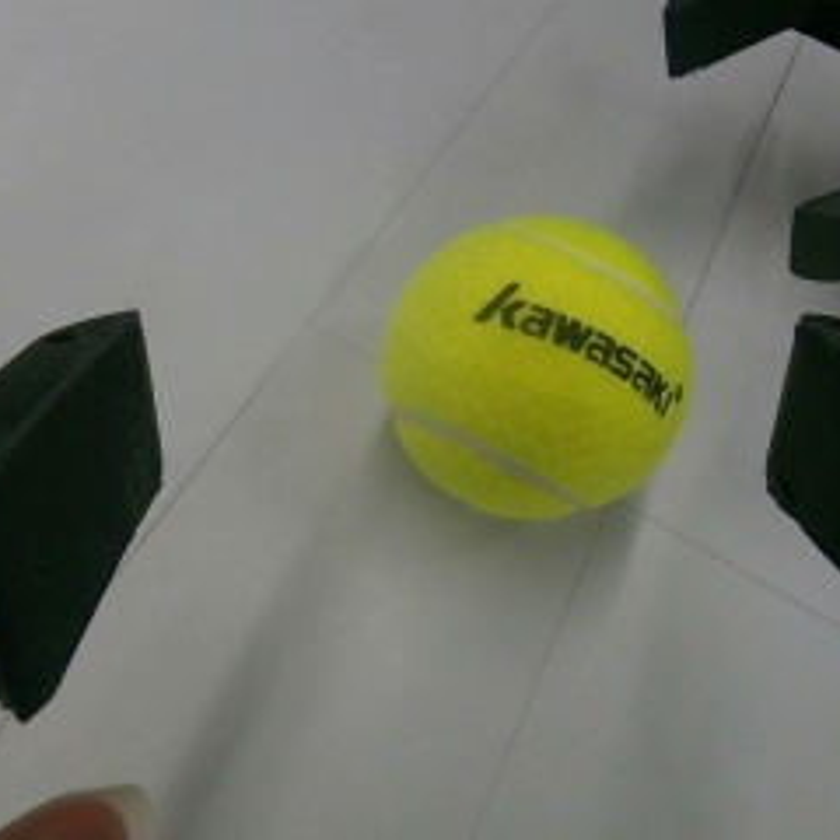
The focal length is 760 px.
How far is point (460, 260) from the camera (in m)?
0.152
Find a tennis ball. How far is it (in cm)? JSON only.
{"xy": [537, 344], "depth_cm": 13.9}
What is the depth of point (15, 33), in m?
0.230
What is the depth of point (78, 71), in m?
0.228
